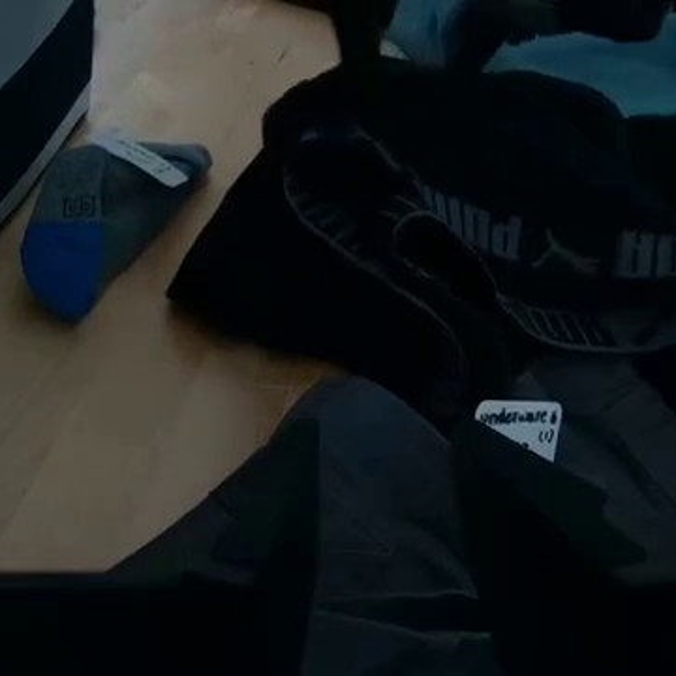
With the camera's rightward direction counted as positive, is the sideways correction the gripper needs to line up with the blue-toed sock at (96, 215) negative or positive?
Negative

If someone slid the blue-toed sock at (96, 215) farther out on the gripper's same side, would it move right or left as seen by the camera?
Left

